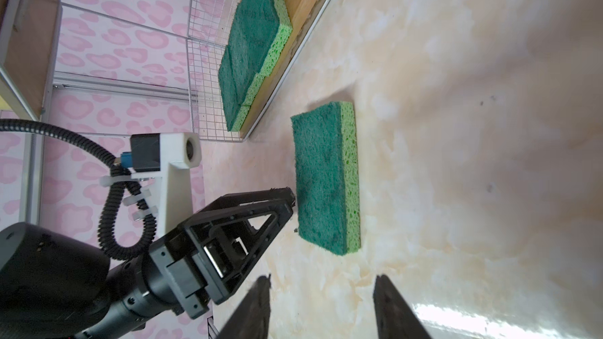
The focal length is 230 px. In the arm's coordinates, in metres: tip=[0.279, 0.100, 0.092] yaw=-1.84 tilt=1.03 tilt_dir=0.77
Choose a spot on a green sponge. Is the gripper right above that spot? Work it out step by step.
Green sponge: pixel (323, 127)
Spot straight below the gripper: (427, 243)
Gap right in the image ≈ -0.079 m
Gap up in the image ≈ 0.074 m
Image right, in the arm's axes = (cos(yaw), sin(yaw)) = (cos(-1.84), sin(-1.84)) = (-0.266, -0.964)
Image up, in the arm's axes = (-sin(yaw), cos(yaw)) = (0.964, -0.266)
Move = gap right × image right + gap up × image up = -0.079 × (-0.266, -0.964) + 0.074 × (0.964, -0.266) = (0.092, 0.056) m
New position = tip + move = (0.279, 0.100) + (0.092, 0.056) = (0.371, 0.156) m
Length of the move = √(0.092² + 0.056²) = 0.108 m
Lined up (within 0.02 m)? 0.108 ≥ 0.02, so no
